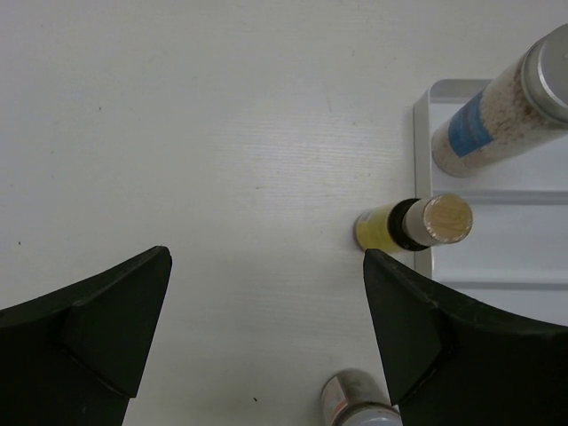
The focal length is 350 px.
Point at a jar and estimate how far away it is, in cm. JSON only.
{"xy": [517, 114], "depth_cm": 22.0}
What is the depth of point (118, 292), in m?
0.104
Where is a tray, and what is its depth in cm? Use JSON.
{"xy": [509, 265], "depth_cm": 32.8}
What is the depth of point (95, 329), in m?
0.091
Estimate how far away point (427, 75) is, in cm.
35.4
